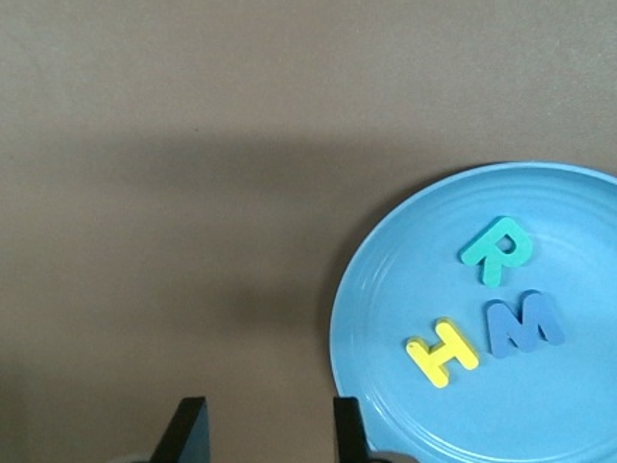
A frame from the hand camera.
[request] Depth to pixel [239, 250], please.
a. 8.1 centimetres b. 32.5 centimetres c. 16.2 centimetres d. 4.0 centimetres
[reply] b
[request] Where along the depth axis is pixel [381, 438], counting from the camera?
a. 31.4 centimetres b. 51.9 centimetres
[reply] a
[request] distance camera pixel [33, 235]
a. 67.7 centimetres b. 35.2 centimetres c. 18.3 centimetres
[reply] b
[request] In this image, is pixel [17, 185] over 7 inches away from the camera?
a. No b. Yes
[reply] b
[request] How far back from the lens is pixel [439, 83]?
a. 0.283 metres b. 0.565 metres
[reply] a
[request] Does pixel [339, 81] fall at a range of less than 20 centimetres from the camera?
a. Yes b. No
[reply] b
